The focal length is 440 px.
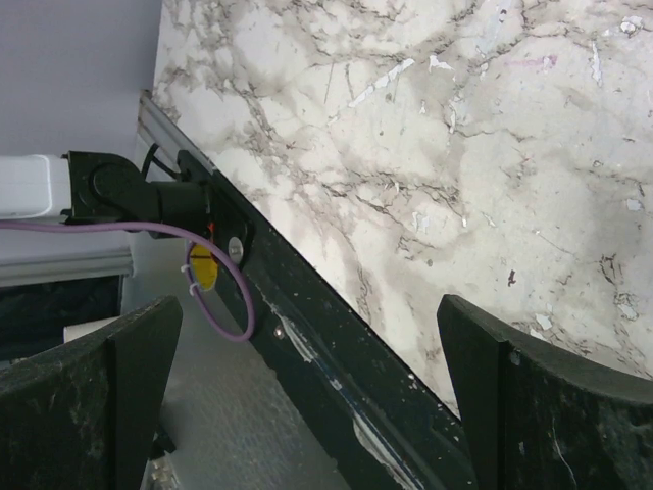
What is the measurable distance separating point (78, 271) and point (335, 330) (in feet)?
1.910

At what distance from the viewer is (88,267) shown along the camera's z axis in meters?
0.752

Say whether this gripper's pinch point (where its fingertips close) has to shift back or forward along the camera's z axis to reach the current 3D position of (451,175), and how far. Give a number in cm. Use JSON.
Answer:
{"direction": "forward", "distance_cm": 10.5}

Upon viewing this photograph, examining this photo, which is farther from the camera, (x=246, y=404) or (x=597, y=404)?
(x=246, y=404)

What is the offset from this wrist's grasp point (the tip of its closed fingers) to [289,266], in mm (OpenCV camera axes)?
(-26, 0, 246)

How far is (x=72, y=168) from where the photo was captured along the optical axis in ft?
1.301

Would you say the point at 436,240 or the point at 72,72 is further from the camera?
the point at 72,72

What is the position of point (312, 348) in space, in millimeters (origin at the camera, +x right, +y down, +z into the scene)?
(-12, 88, 375)

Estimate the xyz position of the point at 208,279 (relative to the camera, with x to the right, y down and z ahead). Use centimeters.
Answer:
(-13.9, 4.0, 52.1)

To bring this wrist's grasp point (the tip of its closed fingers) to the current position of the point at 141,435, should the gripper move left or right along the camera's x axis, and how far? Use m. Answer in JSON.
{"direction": "left", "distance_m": 0.042}

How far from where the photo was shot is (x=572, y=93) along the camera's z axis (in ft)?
0.657

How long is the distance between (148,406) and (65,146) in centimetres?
66.7

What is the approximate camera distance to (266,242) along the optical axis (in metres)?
0.422

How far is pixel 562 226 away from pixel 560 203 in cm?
1.1

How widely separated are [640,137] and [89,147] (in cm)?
71.3

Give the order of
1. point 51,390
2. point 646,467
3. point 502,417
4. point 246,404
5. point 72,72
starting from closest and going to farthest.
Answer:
point 646,467 → point 51,390 → point 502,417 → point 246,404 → point 72,72

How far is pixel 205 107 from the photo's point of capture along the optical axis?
50.7cm

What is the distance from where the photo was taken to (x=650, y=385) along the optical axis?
0.073m

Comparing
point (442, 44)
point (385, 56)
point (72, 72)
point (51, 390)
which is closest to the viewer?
point (51, 390)

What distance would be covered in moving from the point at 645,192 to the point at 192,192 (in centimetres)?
40.5

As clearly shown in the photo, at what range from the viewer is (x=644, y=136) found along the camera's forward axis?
0.589 ft

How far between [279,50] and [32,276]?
0.585 m

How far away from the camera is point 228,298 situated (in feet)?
1.610

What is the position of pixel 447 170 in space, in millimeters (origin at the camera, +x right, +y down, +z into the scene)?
(70, -43, 257)

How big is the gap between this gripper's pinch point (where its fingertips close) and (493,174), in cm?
13.9

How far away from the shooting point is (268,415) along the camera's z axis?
0.439m

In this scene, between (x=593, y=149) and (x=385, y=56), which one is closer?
(x=593, y=149)
